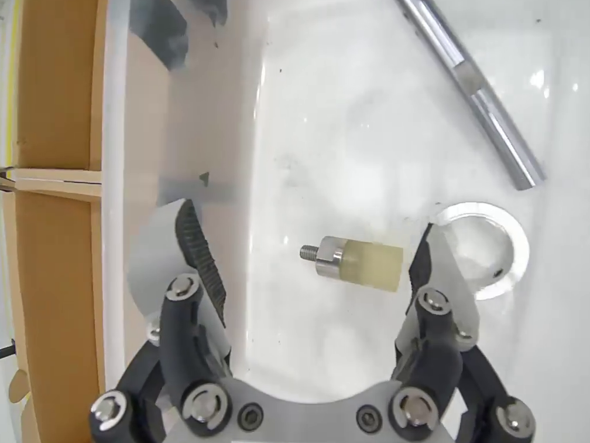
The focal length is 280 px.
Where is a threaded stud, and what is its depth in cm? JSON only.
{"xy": [355, 263], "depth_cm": 16.2}
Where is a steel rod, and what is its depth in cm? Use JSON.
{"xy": [445, 52], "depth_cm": 13.9}
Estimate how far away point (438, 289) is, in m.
0.09
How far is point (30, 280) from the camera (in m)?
0.26
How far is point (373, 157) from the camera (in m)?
0.17
